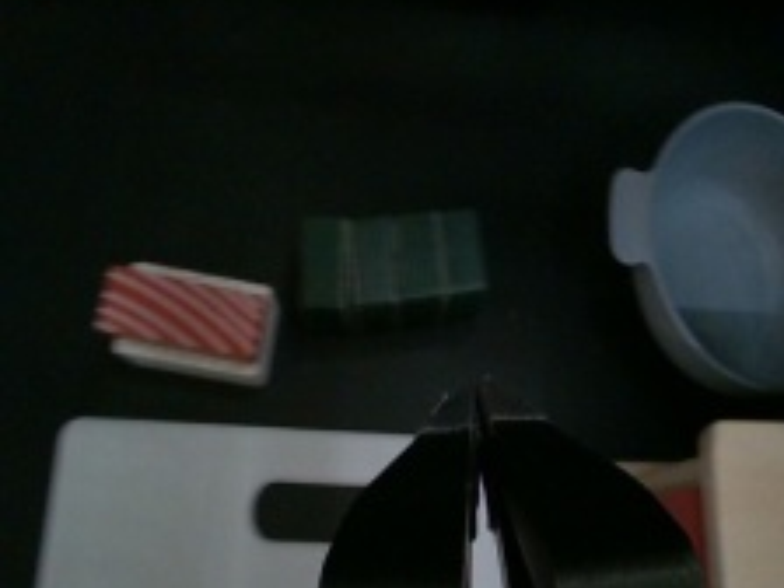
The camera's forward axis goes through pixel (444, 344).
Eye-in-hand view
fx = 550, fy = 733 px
Prompt: Relative to the camera, what is the 3D location of the dark green sushi roll? Give three values in cm along the axes x right, y down, z forward.
Response: (-3.0, -3.2, 28.9)

Prompt: Give me the signed offset of the red-striped toy from the camera along each of the axes x right, y down, z forward, in cm.
Response: (-13.2, -0.9, 28.1)

